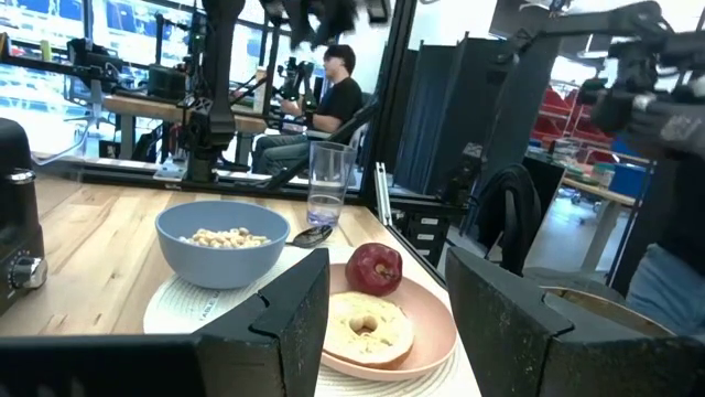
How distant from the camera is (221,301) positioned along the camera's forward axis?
390mm

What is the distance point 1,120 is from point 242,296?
0.876 feet

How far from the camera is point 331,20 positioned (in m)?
0.455

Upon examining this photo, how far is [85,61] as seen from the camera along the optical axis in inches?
126.22

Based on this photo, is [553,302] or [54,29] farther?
[54,29]

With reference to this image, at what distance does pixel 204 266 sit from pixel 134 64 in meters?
3.771

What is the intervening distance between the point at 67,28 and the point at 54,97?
0.631m

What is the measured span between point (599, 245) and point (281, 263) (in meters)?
3.405

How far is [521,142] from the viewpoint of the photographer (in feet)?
9.969

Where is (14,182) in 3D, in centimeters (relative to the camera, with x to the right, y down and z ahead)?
(-28.3, -1.7, 29.3)

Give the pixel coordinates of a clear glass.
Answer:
(328, 184)

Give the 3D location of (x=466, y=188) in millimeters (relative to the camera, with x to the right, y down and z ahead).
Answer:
(285, -38, 919)

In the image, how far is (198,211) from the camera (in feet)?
1.610

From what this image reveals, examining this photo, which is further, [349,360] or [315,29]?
[315,29]

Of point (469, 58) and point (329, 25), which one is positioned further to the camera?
point (469, 58)

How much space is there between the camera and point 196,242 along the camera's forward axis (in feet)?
1.389

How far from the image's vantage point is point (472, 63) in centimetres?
339.3

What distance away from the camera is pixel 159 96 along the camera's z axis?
2015mm
